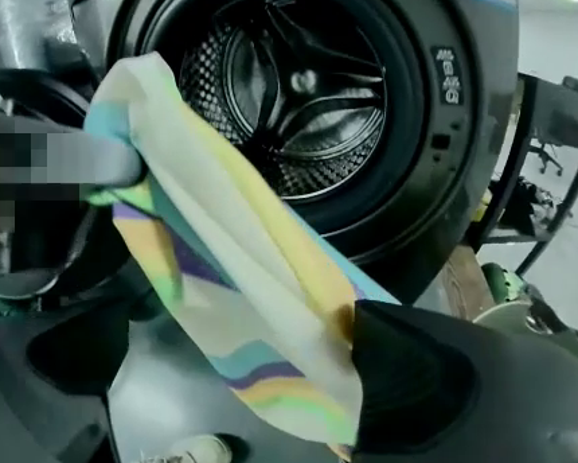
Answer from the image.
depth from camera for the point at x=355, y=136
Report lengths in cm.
59.9
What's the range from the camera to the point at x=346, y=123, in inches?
22.9
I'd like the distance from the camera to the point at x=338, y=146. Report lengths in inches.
25.1
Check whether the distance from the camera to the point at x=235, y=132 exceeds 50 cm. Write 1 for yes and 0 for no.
1
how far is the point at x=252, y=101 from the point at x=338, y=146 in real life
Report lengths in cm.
32.1
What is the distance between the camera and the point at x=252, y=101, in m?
0.577
